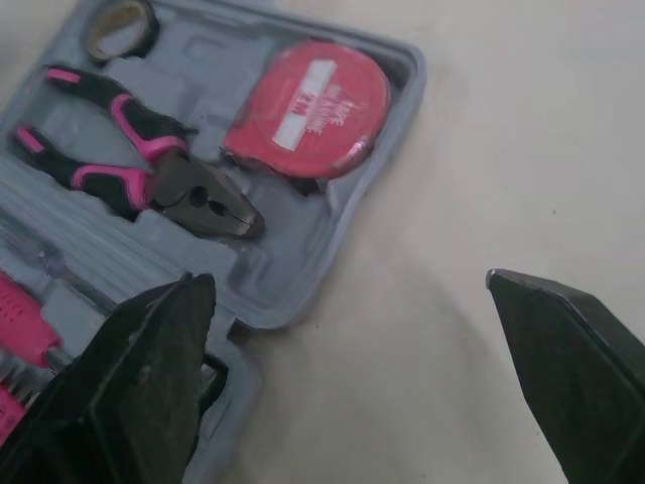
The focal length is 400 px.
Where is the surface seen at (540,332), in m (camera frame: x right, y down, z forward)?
(0.043, 0.017, 0.076)

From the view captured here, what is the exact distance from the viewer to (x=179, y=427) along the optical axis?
0.234 ft

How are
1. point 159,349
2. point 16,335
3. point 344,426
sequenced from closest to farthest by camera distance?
point 159,349, point 344,426, point 16,335

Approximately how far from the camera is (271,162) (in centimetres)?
15.3

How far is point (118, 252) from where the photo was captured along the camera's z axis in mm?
164

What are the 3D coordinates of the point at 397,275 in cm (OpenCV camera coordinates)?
(2.7, 1.1, 14.0)

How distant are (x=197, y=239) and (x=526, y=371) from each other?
122 millimetres

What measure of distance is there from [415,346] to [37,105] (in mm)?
234

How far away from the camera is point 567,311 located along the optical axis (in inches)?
2.70

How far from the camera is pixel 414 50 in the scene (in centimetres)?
15.1

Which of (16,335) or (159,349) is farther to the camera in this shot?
(16,335)

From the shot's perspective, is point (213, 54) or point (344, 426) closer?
point (344, 426)

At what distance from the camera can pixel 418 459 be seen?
11.9 centimetres

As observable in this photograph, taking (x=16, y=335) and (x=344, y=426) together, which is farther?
(x=16, y=335)

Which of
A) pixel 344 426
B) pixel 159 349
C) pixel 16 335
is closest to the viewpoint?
pixel 159 349

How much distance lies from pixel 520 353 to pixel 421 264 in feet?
0.189

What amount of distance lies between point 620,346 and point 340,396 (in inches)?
3.57

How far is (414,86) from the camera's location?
146 millimetres

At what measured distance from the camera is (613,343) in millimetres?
61

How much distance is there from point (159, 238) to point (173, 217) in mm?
11

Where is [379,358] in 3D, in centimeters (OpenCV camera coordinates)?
(1.9, 3.8, 13.4)

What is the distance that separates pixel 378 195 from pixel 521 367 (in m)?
0.083

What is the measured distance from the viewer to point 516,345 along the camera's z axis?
86 millimetres
